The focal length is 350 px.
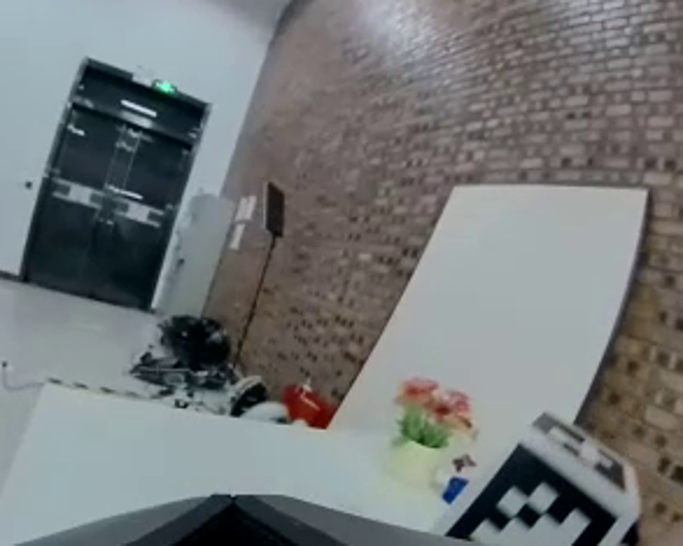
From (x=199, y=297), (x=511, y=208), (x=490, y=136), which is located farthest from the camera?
(x=199, y=297)

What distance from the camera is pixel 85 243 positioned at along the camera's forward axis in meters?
3.994

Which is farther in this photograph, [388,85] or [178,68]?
[178,68]

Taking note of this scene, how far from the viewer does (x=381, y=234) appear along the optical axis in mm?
2228

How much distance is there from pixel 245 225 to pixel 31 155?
306.9 cm

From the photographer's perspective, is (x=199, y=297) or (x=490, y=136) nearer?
(x=490, y=136)

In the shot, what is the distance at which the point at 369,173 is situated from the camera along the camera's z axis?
2484 millimetres

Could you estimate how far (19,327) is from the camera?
84.26 inches

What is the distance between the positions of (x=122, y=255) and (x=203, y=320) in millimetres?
2050

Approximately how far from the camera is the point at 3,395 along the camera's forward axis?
122.5 cm

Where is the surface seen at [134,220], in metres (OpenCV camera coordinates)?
(-2.858, -0.832, 4.397)

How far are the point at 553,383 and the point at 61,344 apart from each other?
316.8cm

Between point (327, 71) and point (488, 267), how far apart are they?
285.5 centimetres

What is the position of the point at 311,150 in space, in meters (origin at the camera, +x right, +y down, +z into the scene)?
(-0.241, -1.117, 3.213)

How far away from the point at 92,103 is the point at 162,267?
2558 mm

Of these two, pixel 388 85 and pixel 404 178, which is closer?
pixel 404 178

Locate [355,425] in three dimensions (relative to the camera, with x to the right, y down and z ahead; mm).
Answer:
(84, 655, 1473)

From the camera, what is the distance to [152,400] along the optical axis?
6.511ft

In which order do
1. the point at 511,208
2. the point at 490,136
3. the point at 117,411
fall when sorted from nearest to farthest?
the point at 117,411, the point at 511,208, the point at 490,136

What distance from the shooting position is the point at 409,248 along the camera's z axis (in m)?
2.036

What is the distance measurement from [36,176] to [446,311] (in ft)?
16.225

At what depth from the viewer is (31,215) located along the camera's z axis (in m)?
3.444

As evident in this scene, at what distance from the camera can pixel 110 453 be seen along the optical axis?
33.2 cm
